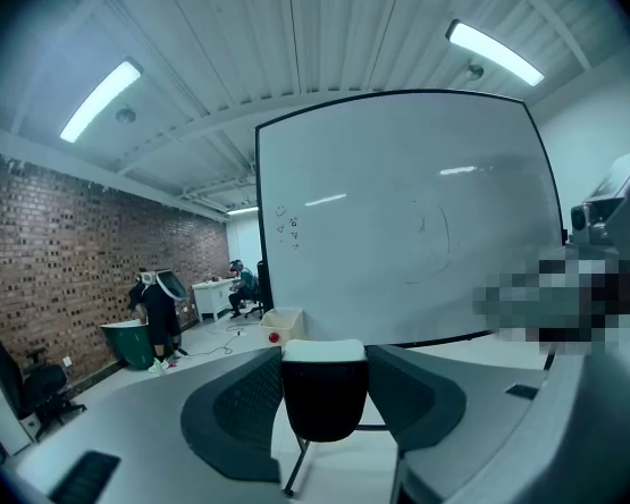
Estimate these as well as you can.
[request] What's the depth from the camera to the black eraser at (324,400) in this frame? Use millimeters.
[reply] 88 mm
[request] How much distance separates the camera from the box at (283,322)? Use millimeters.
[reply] 556 mm
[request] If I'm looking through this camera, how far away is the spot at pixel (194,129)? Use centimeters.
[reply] 161.3 cm
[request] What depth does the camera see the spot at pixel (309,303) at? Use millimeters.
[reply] 573 mm
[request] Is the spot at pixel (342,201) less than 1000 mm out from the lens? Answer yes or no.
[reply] yes
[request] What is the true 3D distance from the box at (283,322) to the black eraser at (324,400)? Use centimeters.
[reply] 50.4 cm
